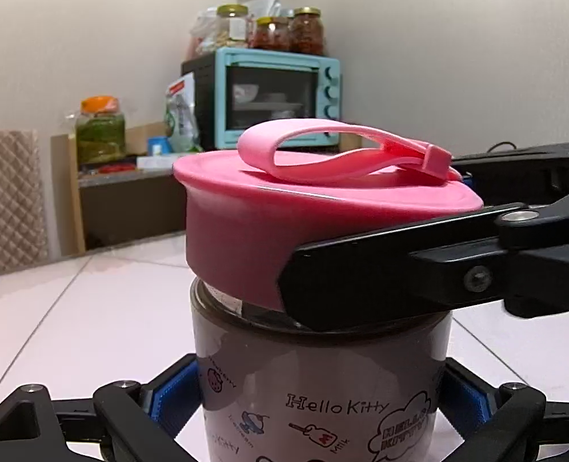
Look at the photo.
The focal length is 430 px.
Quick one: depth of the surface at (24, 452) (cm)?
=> 6.2
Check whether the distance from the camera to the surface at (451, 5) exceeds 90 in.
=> no
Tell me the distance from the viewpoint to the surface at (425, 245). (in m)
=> 0.083
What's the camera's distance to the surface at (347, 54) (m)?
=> 1.314
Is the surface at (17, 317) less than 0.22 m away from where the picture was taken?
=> no
